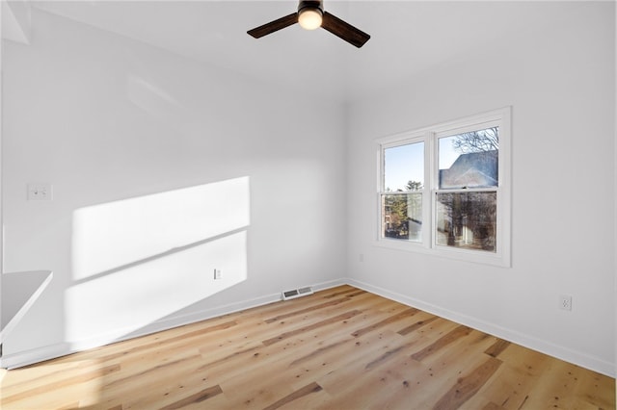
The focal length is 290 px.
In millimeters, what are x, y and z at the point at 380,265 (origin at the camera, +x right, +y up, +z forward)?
(960, -805, 3875)

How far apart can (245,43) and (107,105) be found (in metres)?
1.39

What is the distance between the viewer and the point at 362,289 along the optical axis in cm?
409

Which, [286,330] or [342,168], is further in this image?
[342,168]

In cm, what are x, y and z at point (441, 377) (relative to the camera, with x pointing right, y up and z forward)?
(95, -124, 208)

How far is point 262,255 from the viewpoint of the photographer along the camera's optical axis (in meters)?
3.52

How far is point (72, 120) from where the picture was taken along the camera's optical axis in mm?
2422

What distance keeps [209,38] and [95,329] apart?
2818 millimetres

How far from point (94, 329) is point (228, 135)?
223 cm

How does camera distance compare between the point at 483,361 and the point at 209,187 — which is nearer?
the point at 483,361

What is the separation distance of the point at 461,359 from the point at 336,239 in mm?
2238

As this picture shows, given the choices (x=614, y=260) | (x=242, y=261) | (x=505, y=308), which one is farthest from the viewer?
(x=242, y=261)

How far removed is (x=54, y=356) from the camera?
91.8 inches

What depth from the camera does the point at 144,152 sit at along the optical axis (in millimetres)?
2746

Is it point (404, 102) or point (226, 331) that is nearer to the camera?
point (226, 331)

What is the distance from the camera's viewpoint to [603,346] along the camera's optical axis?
2139 mm

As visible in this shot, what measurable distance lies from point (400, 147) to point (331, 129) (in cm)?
103

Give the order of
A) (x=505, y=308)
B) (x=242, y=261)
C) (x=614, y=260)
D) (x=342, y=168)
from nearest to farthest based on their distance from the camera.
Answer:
(x=614, y=260)
(x=505, y=308)
(x=242, y=261)
(x=342, y=168)

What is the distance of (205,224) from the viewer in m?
3.09

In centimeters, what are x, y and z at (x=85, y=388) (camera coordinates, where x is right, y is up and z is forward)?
(-152, -125, 197)

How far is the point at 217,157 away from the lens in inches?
125

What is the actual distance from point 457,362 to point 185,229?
2.71 m

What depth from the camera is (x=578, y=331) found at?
88.8 inches
